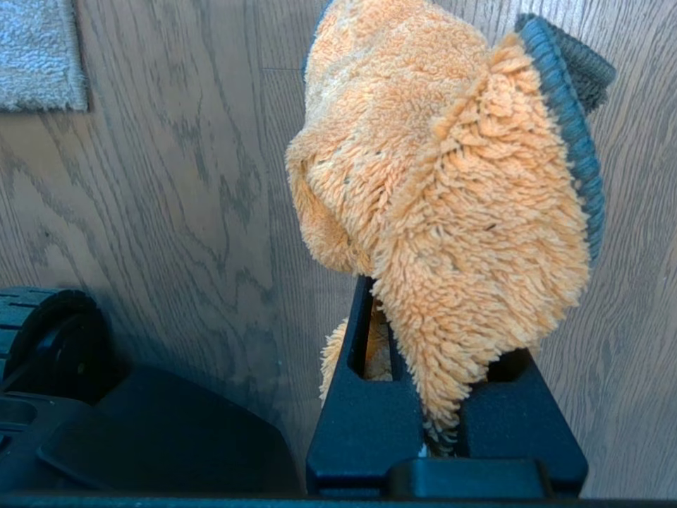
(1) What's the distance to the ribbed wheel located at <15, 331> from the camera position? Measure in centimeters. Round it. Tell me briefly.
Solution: Roughly 41 cm.
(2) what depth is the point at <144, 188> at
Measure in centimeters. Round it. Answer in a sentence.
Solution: I'd estimate 45 cm.
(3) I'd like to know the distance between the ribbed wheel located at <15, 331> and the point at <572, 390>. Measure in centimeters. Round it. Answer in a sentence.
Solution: I get 55 cm.
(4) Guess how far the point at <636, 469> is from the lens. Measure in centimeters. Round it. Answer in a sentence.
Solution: I'd say 54 cm.
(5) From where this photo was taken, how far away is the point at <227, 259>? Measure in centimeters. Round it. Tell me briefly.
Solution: Around 47 cm.
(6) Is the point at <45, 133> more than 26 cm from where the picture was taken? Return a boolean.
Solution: True
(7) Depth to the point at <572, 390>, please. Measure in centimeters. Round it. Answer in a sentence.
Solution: It's 50 cm away.
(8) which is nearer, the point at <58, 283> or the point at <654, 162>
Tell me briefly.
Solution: The point at <654, 162>, I think.
